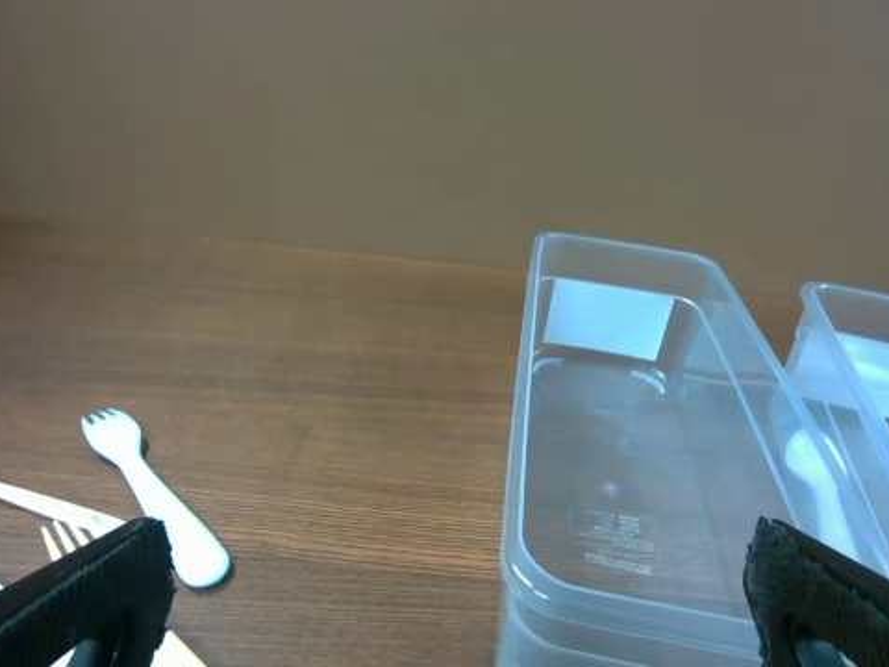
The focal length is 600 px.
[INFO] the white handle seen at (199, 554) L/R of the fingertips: left
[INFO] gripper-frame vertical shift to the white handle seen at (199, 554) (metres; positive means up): -0.145
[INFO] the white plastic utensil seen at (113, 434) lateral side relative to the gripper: left
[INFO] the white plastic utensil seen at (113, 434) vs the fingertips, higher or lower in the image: higher
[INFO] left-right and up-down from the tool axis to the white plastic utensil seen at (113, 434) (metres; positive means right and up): (-0.202, -0.132)
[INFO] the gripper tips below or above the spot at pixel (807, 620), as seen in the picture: above
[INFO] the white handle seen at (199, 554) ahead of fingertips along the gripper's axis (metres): 0.136
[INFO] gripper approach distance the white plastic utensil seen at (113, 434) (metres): 0.214
